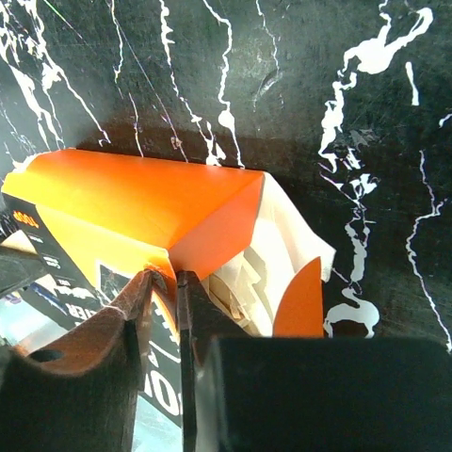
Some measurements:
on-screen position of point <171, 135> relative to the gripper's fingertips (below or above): Above.
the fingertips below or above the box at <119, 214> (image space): Below.
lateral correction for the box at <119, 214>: Left.
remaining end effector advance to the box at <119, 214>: 2.1 centimeters.
